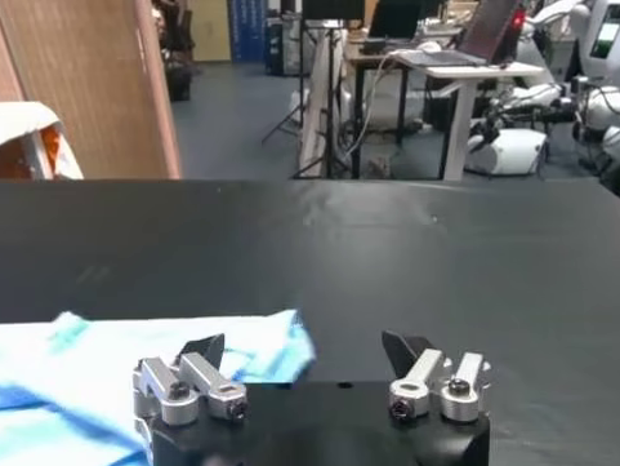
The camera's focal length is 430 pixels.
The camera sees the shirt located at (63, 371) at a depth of 27.9 centimeters.
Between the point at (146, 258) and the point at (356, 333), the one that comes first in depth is the point at (356, 333).
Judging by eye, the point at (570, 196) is 56.4 centimeters from the camera.
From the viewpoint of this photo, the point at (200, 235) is 48.1 centimeters away.
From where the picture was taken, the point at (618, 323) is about 35.6 centimeters away.
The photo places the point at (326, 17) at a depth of 212.6 centimeters.
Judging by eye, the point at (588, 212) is 52.8 centimeters from the camera.
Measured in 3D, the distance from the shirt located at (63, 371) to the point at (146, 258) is 17.3 centimeters.
